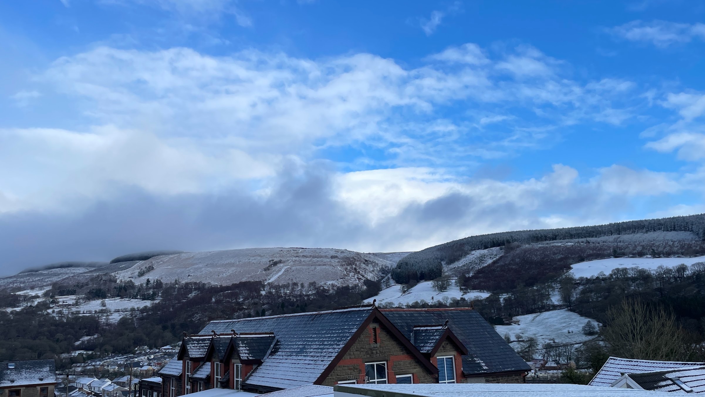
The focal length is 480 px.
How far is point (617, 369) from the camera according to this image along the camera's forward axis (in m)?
20.8

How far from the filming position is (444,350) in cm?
2444

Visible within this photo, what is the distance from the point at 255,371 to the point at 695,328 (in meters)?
70.0

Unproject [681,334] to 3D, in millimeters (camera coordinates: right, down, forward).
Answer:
(34714, 14384, 51031)

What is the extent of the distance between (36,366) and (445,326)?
63.2 m

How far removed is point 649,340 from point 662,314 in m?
11.6

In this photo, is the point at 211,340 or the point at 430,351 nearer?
the point at 430,351

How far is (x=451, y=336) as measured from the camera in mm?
24438

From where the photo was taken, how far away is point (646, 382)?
17.2m

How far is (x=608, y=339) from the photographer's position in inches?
2131

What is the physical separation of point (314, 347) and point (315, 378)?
9.12ft

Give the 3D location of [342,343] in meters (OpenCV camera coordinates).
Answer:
(-0.46, 6.46, 21.56)

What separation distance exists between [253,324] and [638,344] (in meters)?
35.6

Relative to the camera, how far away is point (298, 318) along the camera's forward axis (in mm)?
28078

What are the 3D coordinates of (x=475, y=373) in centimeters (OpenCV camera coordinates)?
(651, 925, 2555)

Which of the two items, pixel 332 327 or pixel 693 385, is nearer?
pixel 693 385

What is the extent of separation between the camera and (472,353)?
27312 mm

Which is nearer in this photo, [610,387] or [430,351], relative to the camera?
[610,387]

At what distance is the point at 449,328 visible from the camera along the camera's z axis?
28.4 m

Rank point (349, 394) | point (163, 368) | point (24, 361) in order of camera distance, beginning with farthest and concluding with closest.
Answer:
point (24, 361) > point (163, 368) > point (349, 394)

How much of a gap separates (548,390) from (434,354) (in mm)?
13231

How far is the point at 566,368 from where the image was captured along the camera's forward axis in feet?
169

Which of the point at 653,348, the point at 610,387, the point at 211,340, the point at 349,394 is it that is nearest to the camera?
the point at 349,394
